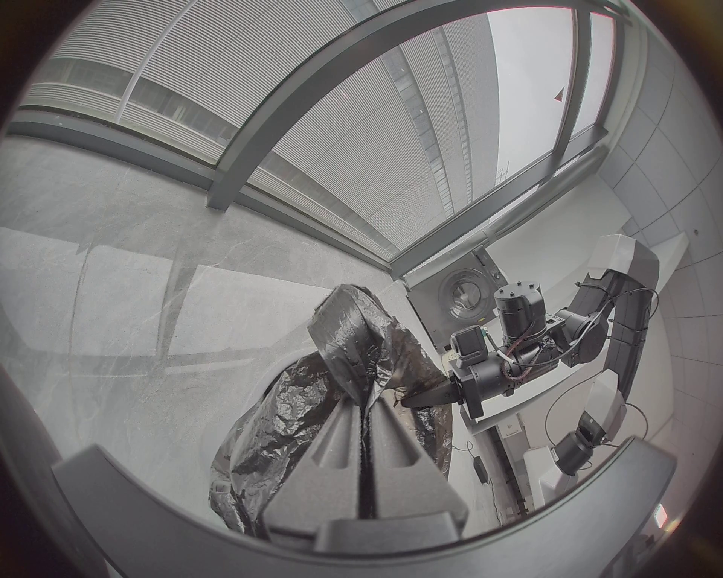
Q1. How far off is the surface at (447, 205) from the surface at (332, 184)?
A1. Approx. 93.7 cm

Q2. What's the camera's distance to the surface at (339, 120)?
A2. Approx. 52.7 cm

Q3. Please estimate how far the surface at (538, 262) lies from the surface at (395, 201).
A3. Approx. 166.2 cm

